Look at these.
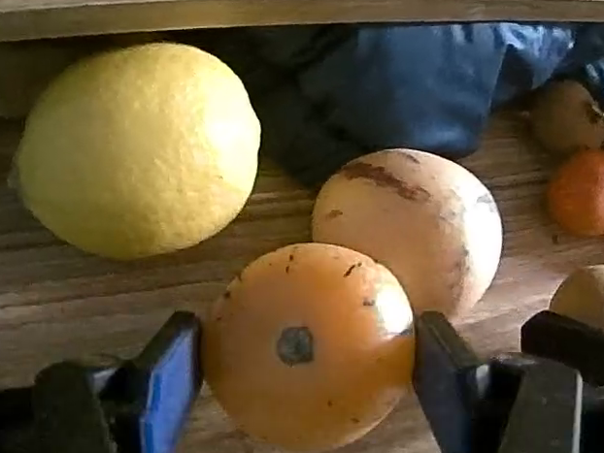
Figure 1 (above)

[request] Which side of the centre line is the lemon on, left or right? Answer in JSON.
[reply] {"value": "left"}
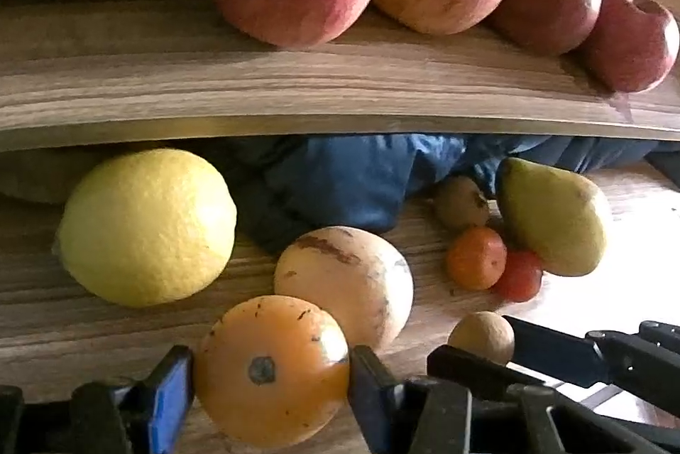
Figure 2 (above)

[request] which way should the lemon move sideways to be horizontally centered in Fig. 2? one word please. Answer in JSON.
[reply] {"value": "right"}
